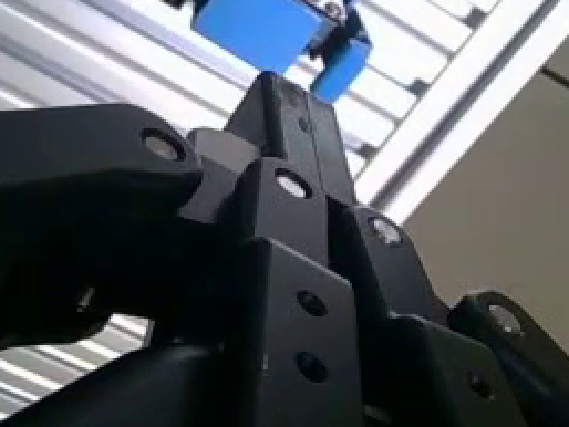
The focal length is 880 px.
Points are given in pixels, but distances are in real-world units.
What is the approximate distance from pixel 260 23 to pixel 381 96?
19.6 centimetres

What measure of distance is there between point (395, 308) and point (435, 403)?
20 mm

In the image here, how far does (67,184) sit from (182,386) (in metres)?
0.03

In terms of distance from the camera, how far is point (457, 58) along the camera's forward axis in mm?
387

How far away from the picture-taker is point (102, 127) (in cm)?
10.4

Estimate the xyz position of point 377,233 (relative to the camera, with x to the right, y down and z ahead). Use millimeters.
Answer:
(13, 3, 122)

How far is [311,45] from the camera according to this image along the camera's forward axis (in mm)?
214

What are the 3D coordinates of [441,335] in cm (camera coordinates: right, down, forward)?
(1.7, 1.3, 9.8)

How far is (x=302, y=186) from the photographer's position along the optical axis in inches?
4.71

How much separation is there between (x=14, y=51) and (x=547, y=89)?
1040 mm

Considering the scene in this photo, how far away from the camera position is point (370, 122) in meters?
0.41

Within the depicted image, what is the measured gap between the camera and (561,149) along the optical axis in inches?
52.88

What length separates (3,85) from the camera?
388 millimetres

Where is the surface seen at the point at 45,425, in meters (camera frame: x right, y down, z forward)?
(-0.019, 0.017, 0.071)

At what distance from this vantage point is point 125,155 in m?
0.10

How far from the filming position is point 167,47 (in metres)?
0.38

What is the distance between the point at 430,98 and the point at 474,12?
1.73 inches
